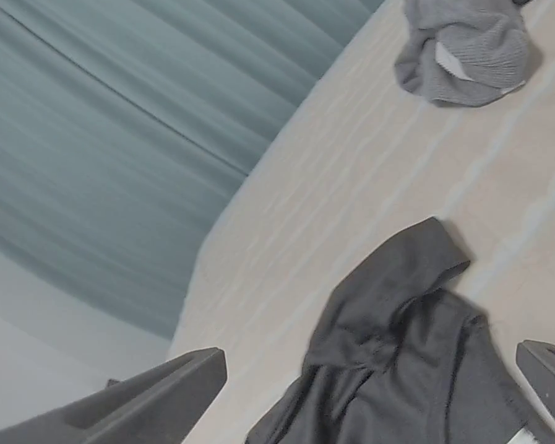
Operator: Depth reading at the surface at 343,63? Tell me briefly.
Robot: It's about 0.91 m away.
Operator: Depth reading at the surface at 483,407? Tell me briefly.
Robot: It's about 0.14 m away.
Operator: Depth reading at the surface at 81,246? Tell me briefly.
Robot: It's about 1.98 m away.
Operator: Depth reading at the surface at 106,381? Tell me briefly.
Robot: It's about 2.04 m away.
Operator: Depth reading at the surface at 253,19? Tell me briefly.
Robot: It's about 1.24 m away.
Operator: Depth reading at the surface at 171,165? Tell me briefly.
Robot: It's about 1.64 m away.
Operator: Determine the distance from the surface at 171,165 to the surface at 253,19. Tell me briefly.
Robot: roughly 0.81 m
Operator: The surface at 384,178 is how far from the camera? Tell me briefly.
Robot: Maybe 0.35 m.
